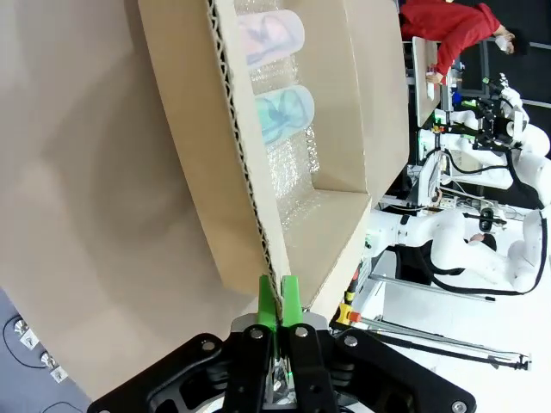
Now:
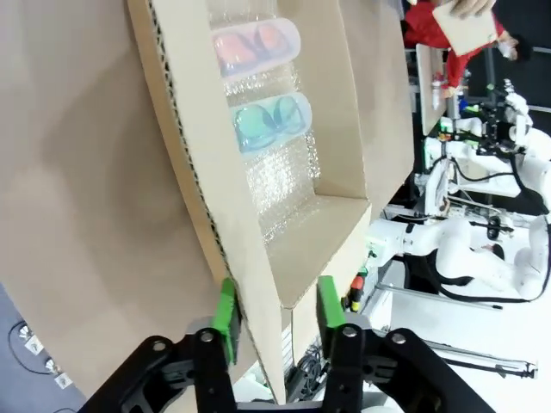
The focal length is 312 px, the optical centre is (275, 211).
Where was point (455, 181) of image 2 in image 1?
[447, 173]
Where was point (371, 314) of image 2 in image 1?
[364, 304]
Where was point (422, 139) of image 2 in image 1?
[416, 131]
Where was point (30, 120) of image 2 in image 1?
[30, 114]
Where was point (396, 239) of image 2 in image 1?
[391, 230]
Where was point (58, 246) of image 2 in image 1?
[61, 246]
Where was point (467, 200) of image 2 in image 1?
[459, 192]
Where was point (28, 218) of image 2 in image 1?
[30, 218]
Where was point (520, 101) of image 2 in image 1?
[514, 95]
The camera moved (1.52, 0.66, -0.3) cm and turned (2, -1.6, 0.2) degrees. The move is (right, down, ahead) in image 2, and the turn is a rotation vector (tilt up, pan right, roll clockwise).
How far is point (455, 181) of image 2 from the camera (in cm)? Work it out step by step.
In image 1: (447, 173)
Lens distortion: too large to triangulate
Depth by eye ≈ 278.6 cm
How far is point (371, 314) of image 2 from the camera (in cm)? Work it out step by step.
In image 1: (364, 304)
Lens distortion: too large to triangulate
Depth by eye ≈ 125.7 cm
